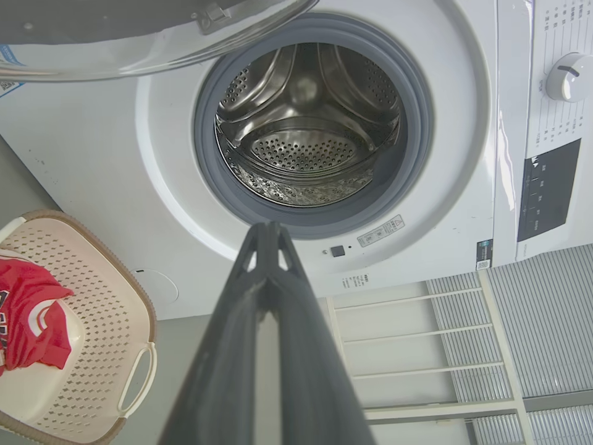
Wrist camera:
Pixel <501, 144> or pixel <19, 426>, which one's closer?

Pixel <19, 426>

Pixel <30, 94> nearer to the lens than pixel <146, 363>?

Yes

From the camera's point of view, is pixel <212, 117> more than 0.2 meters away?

Yes

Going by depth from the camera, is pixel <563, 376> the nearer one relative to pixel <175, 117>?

No

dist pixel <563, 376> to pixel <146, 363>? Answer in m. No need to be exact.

1.85 meters

